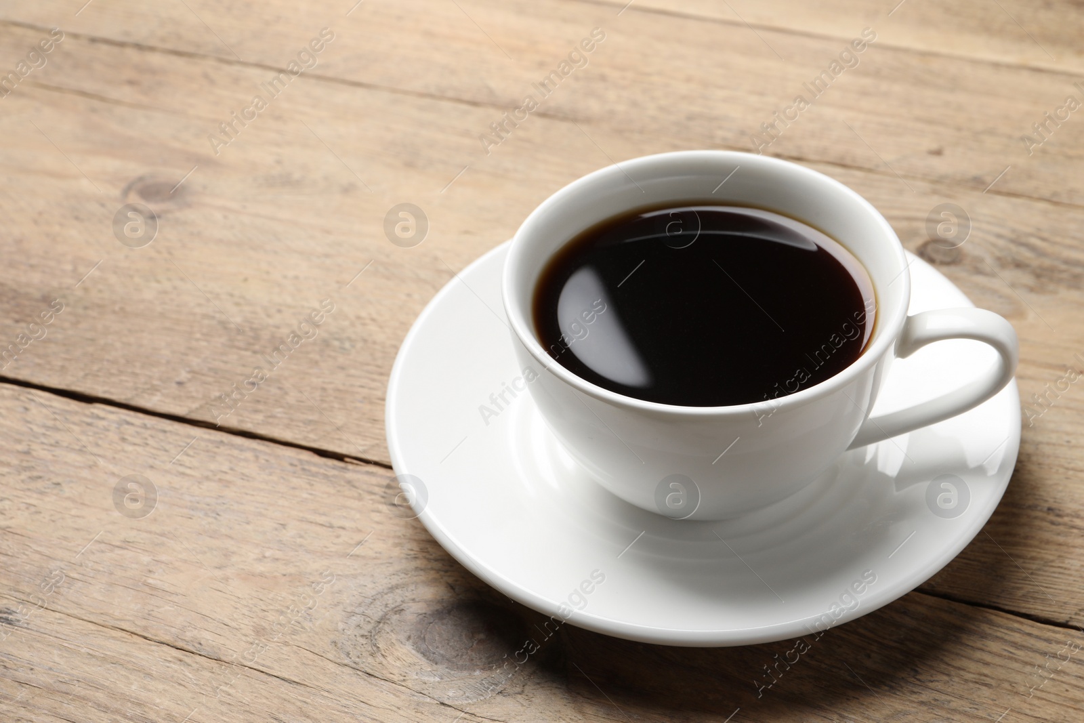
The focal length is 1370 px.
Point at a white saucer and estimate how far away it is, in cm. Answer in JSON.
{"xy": [664, 556], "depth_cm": 30.7}
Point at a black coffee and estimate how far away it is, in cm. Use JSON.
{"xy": [702, 305], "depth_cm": 32.5}
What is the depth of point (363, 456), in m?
0.356
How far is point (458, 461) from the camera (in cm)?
32.7
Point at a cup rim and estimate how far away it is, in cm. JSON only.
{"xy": [702, 411], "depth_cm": 28.0}
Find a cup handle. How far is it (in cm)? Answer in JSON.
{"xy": [959, 397], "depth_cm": 30.9}
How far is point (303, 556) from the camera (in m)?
0.331
